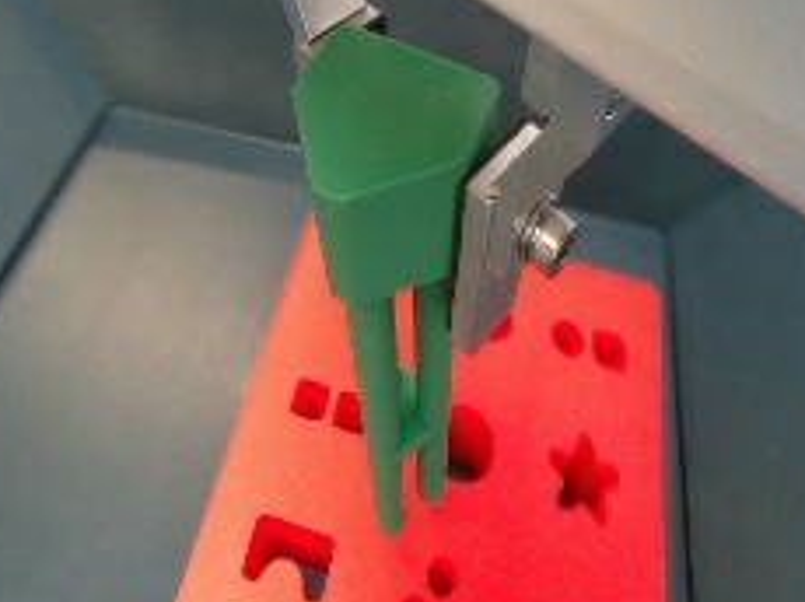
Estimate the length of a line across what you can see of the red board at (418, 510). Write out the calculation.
Actual span ≈ 23.2 cm
Opposite edges: (217, 483), (664, 545)
Apparent span = √((664 - 217)² + (545 - 483)²) = 451 px
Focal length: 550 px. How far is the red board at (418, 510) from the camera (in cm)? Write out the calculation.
Distance from the camera = focal length × actual span / apparent span = 550 × 23.2 / 451 = 28.3 cm
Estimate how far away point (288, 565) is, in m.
0.269
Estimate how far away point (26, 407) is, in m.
0.360
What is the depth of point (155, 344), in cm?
38.4
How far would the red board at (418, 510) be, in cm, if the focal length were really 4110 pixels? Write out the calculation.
Distance from the camera = focal length × actual span / apparent span = 4110 × 23.2 / 451 = 211.4 cm
